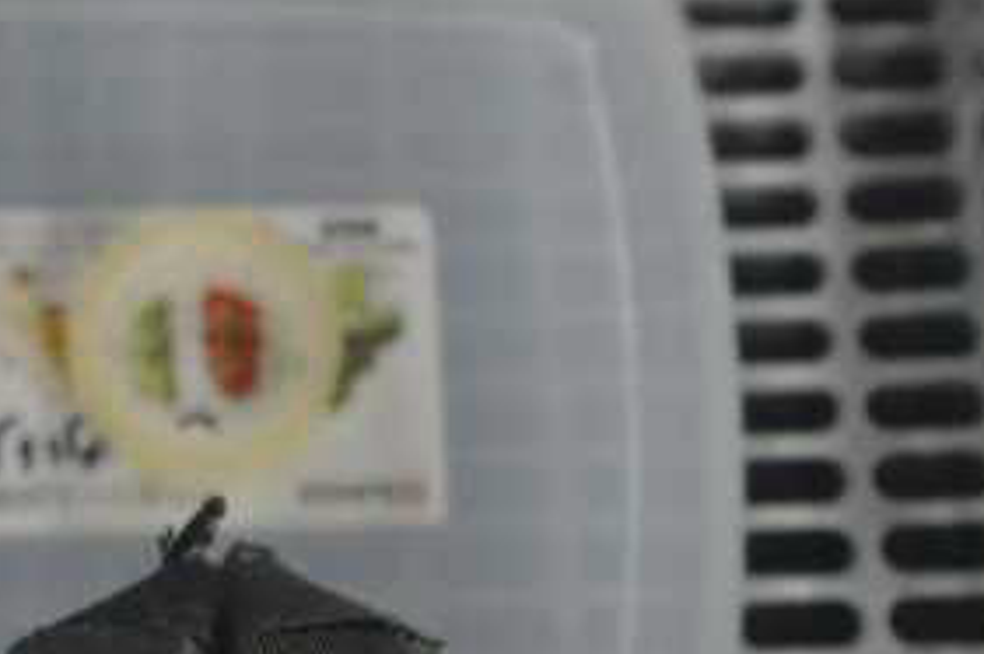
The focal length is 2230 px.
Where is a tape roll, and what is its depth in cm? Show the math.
Location: (204, 323)
Edges: (68, 349), (337, 349)
Span in the image = 337 - 68 = 269 px
Physical span ≈ 4.3 cm
Distance from the camera = focal length · physical span / span in the image = 2230 · 4.3 / 269 = 35.6 cm
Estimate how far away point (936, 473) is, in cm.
43.4
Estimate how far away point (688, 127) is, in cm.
36.8
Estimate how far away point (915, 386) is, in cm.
44.0
